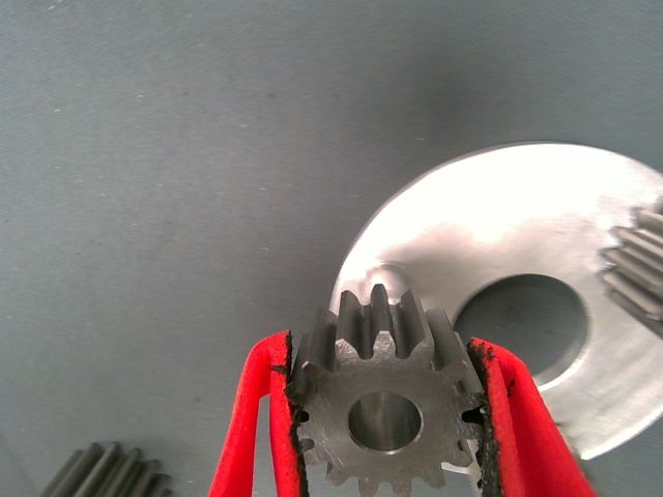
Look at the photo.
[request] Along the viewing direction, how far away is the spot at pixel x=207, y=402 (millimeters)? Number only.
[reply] 175
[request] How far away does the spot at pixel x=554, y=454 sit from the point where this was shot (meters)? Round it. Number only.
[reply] 0.06
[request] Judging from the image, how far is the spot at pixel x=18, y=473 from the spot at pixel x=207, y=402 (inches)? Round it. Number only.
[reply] 4
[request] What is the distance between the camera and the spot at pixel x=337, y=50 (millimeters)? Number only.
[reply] 125
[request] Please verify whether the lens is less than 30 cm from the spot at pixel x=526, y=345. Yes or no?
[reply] Yes
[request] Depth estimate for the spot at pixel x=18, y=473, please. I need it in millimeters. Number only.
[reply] 198
